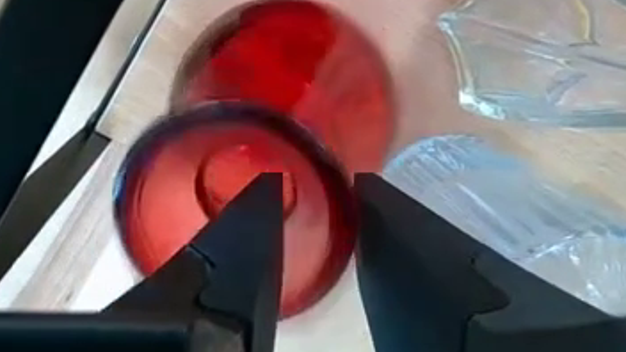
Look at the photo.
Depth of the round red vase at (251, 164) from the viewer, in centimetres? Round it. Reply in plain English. 11 cm, roughly.
